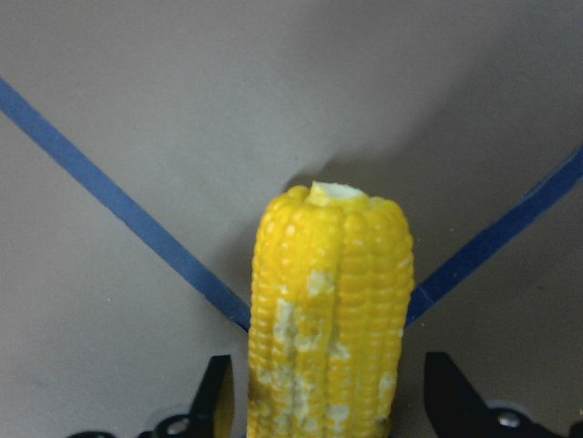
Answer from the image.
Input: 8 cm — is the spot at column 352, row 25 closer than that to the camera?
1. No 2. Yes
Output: 1. No
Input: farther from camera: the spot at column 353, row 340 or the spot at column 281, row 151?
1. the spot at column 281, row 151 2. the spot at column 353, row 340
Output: 1. the spot at column 281, row 151
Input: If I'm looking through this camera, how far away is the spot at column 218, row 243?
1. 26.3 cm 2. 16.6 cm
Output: 2. 16.6 cm
